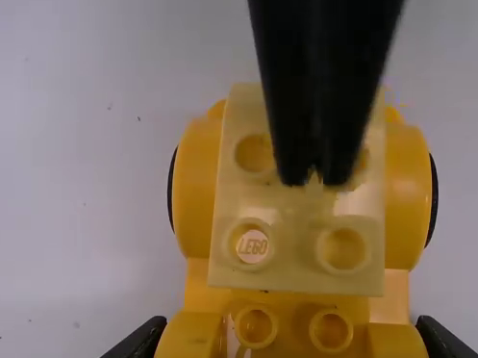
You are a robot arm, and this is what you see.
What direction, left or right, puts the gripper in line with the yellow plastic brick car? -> Left.
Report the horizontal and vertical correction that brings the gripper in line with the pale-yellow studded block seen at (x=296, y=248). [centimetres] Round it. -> Right: 0 centimeters, up: 4 centimeters.
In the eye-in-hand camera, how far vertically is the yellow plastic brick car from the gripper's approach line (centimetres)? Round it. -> Up: 4 centimeters.
